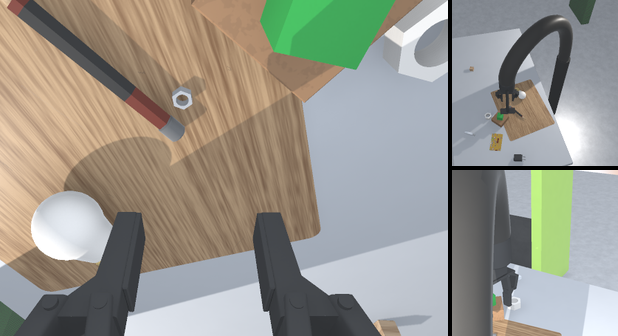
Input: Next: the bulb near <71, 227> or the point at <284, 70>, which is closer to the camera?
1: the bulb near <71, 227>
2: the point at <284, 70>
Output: 2
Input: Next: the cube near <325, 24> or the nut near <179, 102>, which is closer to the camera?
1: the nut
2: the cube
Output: 2
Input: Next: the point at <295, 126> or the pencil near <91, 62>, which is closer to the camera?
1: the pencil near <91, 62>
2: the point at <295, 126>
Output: 1
